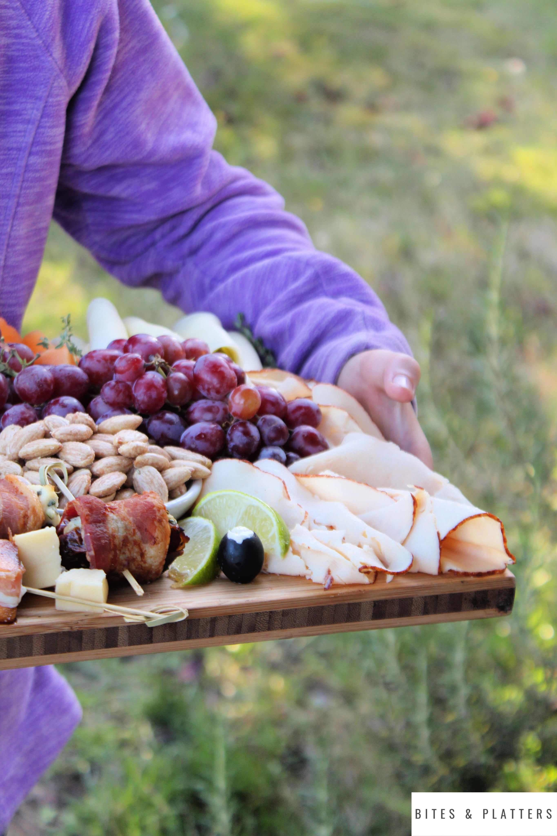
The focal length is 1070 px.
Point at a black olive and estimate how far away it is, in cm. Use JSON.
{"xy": [240, 555], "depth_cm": 46.7}
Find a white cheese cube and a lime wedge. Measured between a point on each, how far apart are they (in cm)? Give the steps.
White cheese cube: pixel (39, 557), depth ≈ 44.7 cm
Lime wedge: pixel (246, 517), depth ≈ 49.3 cm
Offset in the image plane ≈ 8.6 cm
Depth offset = 49.3 - 44.7 = 4.6 cm
Straight-line distance = √(offset in the image plane² + depth offset²) = √(8.6² + 4.6²) = 9.8 cm
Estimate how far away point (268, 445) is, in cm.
55.8
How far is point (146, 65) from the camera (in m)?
0.65
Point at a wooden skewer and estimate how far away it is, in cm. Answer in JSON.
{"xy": [109, 606], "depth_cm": 44.1}
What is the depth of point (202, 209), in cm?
69.9
